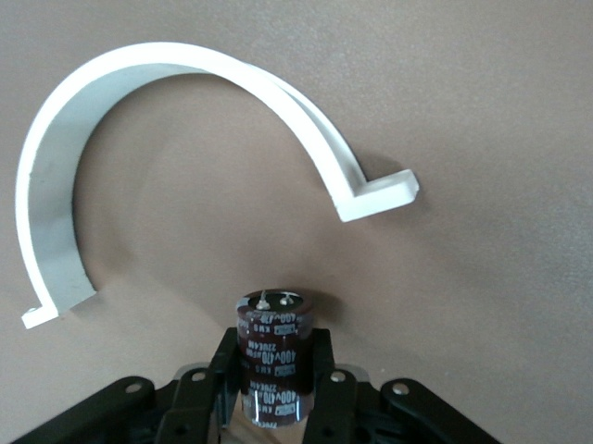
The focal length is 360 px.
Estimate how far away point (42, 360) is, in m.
0.223
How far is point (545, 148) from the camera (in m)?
0.125
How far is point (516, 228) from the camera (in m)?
0.134
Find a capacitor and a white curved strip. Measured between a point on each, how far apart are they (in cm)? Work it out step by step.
Capacitor: at (274, 318), depth ≈ 13.2 cm
White curved strip: at (72, 110), depth ≈ 14.9 cm
Gap across the image ≈ 11.9 cm
Depth gap = 14.9 − 13.2 = 1.7 cm
Distance = √(gap across the image² + depth gap²) = √(11.9² + 1.7²) = 12.0 cm
